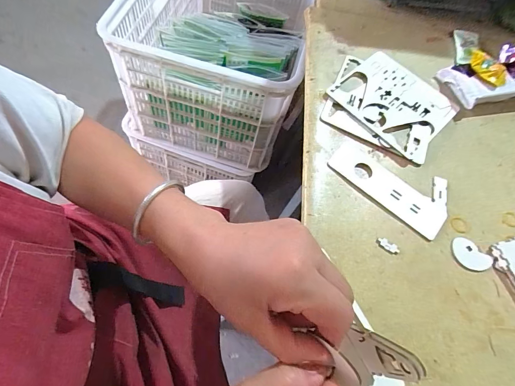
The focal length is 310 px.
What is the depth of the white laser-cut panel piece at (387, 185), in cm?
38.4
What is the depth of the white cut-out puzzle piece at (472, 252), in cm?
35.4
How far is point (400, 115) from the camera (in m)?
0.43
